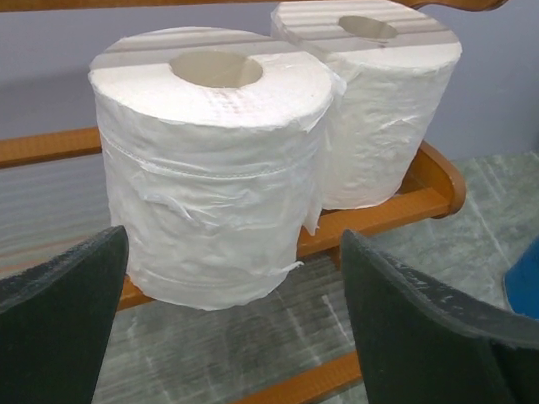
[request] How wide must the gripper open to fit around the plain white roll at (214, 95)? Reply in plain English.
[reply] Looks like 9.2 centimeters.
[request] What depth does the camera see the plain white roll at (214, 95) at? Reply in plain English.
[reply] 16.6 centimeters, roughly.
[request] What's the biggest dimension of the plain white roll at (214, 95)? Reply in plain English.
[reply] That's around 13.3 centimeters.
